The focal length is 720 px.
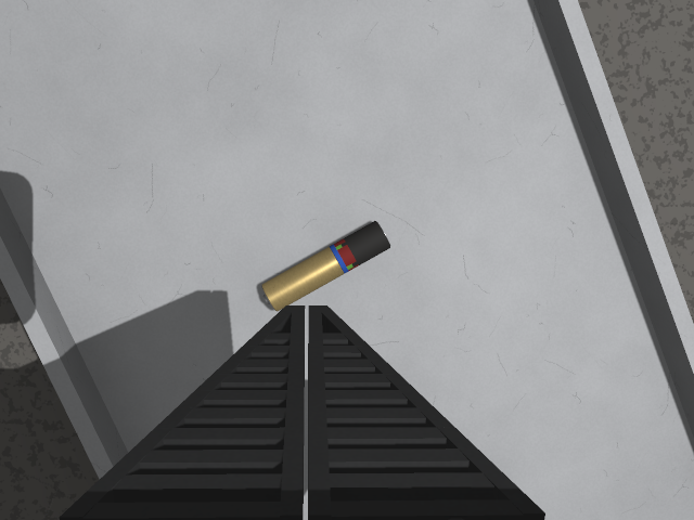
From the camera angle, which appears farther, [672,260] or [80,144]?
[672,260]

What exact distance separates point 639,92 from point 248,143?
136mm

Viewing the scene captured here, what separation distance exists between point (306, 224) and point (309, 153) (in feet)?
0.079

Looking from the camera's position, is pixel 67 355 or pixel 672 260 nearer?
pixel 67 355

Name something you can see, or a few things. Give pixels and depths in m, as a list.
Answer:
- battery (325, 265): 0.236 m
- tray (296, 150): 0.242 m

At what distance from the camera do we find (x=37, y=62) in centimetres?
23.1

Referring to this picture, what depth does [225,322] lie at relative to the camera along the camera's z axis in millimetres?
246

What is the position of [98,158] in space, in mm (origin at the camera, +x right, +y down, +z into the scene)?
(-82, -33, 236)

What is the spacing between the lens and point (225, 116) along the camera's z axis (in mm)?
238

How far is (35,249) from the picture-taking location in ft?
0.780

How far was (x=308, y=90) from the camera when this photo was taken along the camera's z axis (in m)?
0.240

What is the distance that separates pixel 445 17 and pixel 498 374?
0.124m

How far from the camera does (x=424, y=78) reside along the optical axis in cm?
24.3

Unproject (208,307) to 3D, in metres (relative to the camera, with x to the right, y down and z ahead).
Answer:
(-0.047, 0.016, 0.245)

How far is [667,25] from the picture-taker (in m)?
0.251

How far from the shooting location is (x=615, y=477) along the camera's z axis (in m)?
0.265

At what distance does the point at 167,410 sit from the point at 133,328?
3.0cm
